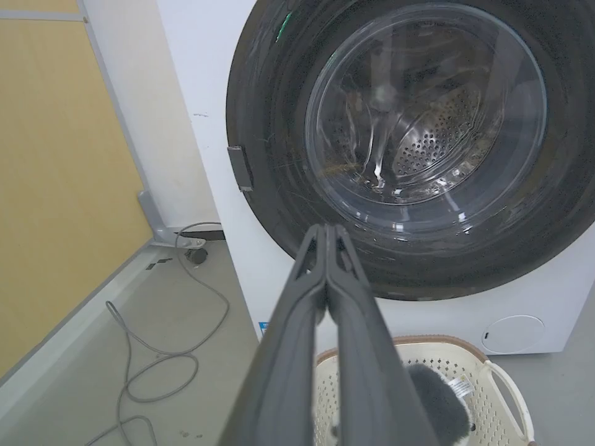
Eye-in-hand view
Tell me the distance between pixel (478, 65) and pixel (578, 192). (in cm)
I'd say 20.5cm.
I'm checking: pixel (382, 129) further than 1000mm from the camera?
No.
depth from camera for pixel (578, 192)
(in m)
It's about 0.334m away.
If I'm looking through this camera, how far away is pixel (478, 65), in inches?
Somewhere near 13.3in.
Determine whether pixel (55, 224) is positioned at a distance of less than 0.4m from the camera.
No.
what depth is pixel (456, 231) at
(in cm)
About 42.7cm from the camera.
